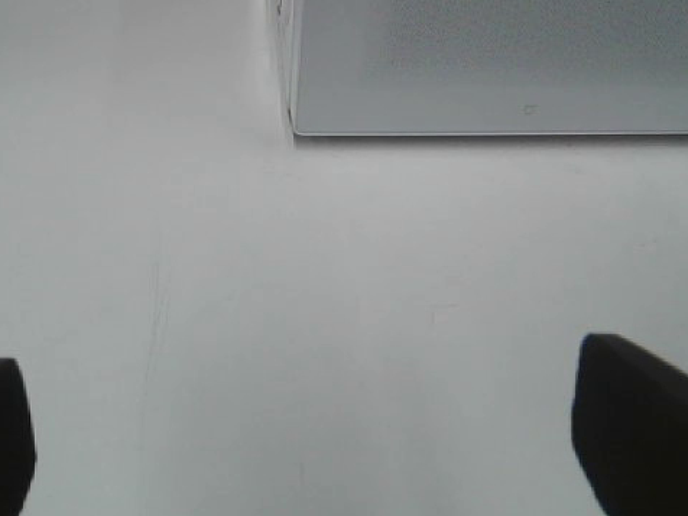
| point [383, 408] camera range | 39.6 cm |
| point [126, 246] depth (from camera) | 45.3 cm |
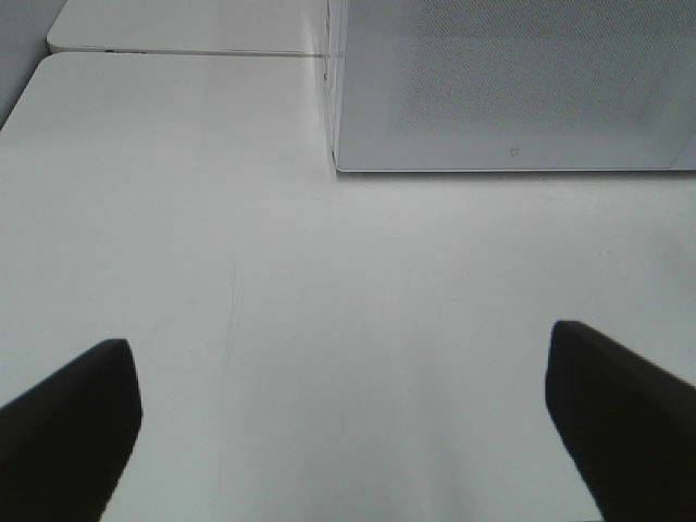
| point [623, 44] camera range | 44.1 cm |
| point [681, 35] depth (from camera) | 43.7 cm |
